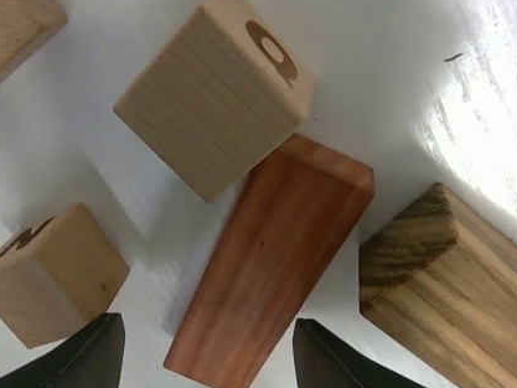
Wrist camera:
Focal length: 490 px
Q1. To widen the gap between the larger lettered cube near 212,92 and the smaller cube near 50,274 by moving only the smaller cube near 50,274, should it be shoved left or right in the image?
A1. Left.

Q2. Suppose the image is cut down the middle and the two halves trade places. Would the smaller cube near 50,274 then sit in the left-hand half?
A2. No.

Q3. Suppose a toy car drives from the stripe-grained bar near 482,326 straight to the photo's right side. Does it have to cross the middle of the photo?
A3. No.

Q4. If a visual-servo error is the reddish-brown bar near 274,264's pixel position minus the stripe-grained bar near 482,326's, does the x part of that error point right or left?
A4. Left.

